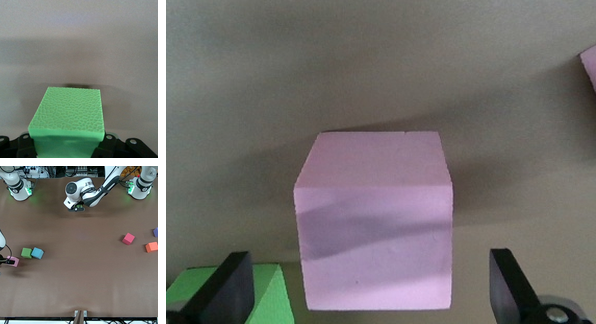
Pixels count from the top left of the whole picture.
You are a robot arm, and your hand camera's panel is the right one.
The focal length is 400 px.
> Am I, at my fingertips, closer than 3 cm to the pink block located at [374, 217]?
yes
